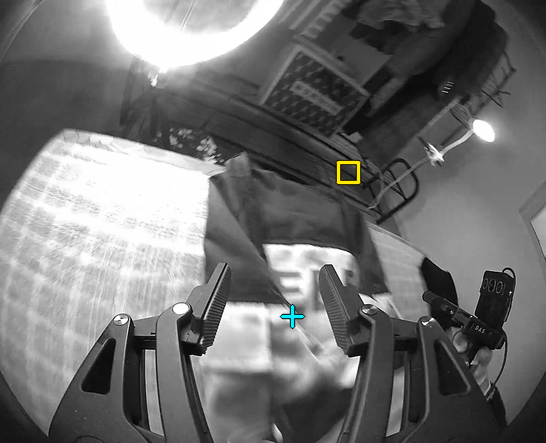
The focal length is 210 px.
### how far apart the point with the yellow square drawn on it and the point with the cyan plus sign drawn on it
137.8 cm.

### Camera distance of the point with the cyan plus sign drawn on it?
15.5 cm.

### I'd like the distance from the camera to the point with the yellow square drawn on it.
137.5 cm.

